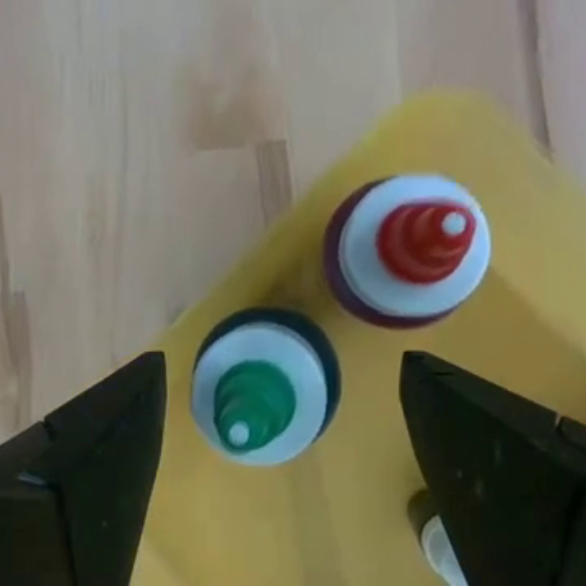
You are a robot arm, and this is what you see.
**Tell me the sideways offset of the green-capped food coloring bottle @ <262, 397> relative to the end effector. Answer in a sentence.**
The left-right offset of the green-capped food coloring bottle @ <262, 397> with respect to the end effector is 7 mm left.

